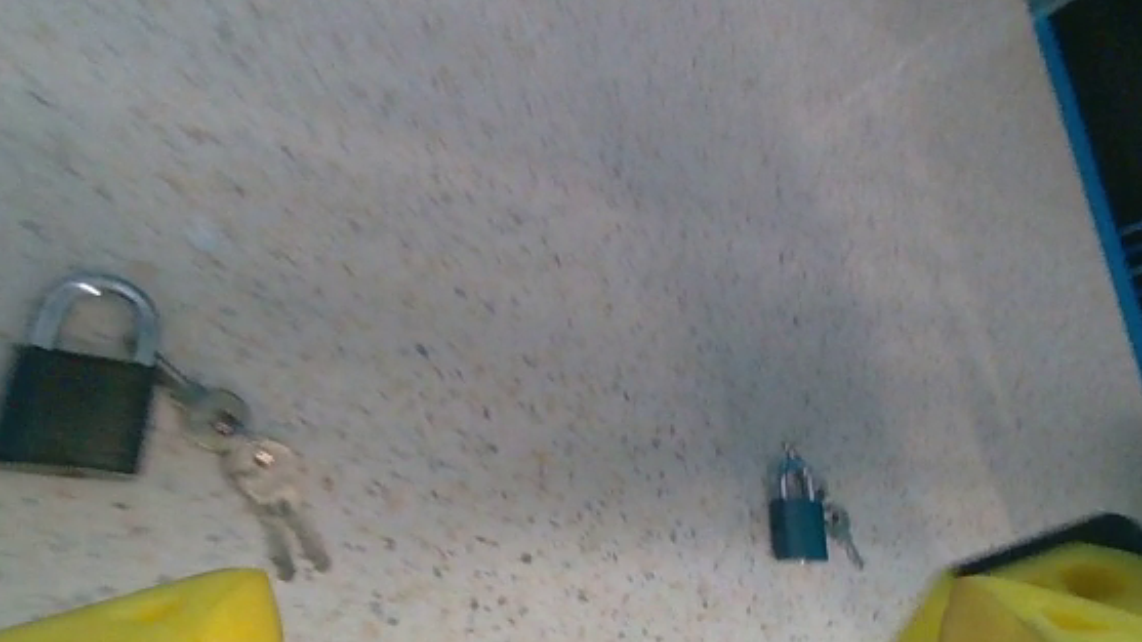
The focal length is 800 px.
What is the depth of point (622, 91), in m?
0.352
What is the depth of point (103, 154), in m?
0.219
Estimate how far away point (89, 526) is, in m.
0.191
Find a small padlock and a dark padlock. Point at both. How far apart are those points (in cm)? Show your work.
Small padlock: pixel (798, 540), depth ≈ 31.8 cm
Dark padlock: pixel (74, 409), depth ≈ 18.6 cm
Difference across the image ≈ 21.4 cm
Depth difference = 31.8 - 18.6 = 13.2 cm
Distance = √(difference across the image² + depth difference²) = √(21.4² + 13.2²) = 25.1 cm
